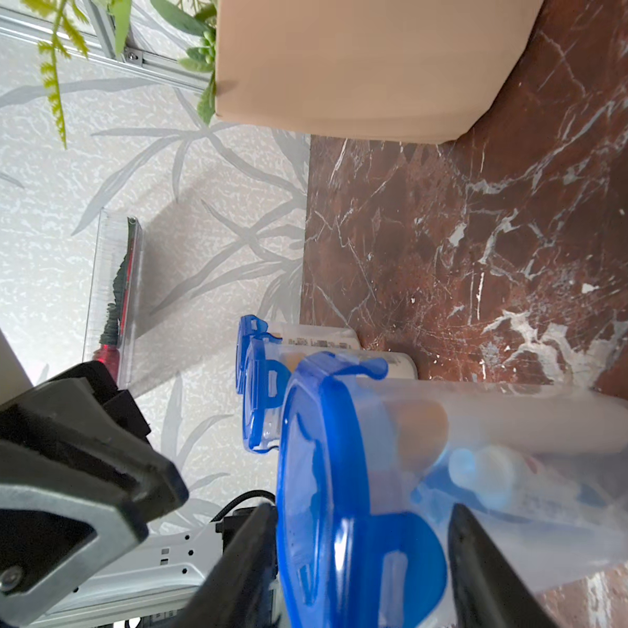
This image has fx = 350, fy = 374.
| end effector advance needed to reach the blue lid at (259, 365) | 156 mm. |
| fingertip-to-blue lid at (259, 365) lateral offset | Left by 75 mm. |
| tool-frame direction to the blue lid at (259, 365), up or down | Down. |
